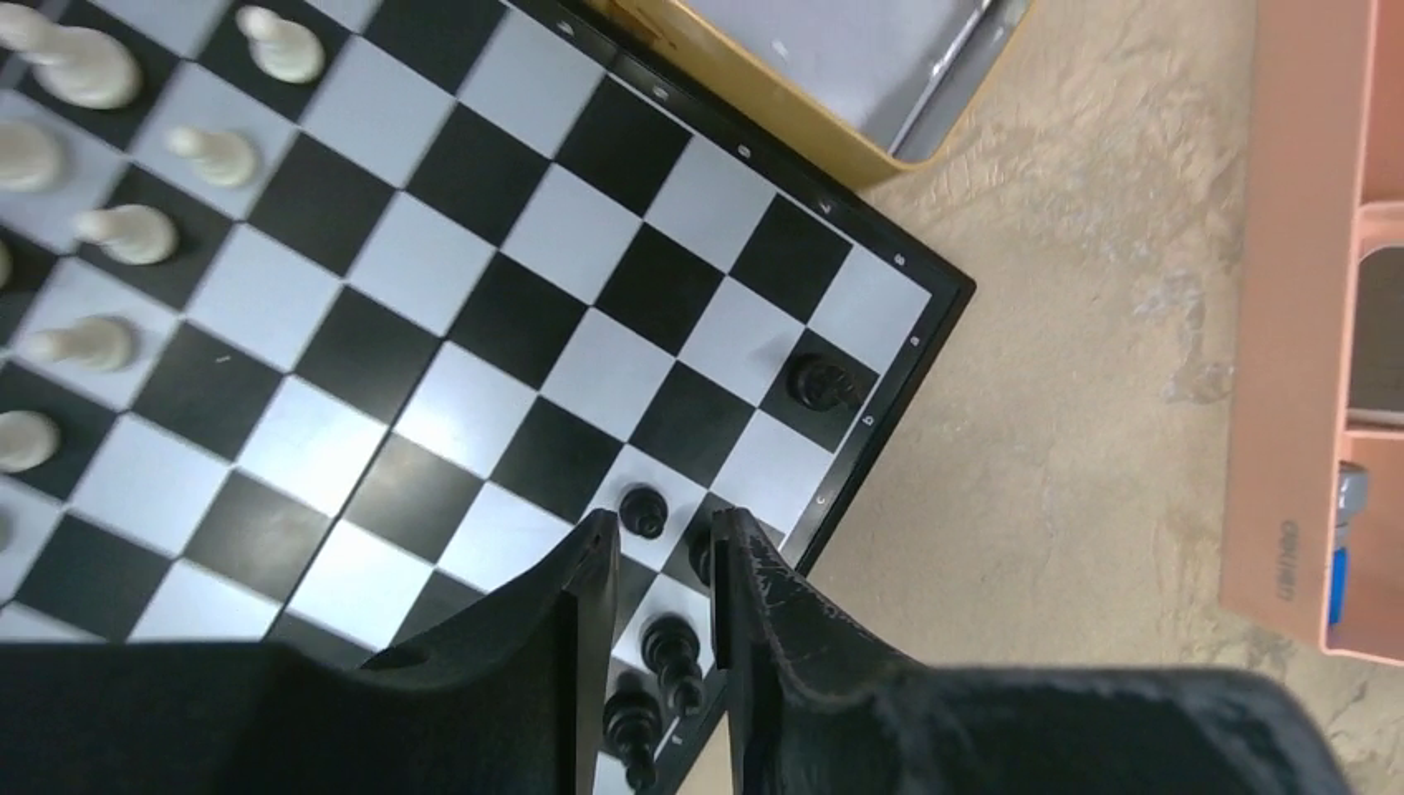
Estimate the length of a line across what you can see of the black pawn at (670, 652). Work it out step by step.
Actual span ≈ 3.2 cm
Endpoints: (667, 615), (676, 712)
Span in pixels = sqrt((676 - 667)^2 + (712 - 615)^2) = 97 px
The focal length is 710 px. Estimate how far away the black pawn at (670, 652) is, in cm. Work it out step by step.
Depth = focal length * actual span / span in pixels = 710 * 3.2 / 97 = 23.4 cm
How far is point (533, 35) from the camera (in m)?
0.211
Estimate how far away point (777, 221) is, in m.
0.231
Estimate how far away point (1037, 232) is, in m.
0.267
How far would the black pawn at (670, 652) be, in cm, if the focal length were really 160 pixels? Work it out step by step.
Depth = focal length * actual span / span in pixels = 160 * 3.2 / 97 = 5.3 cm
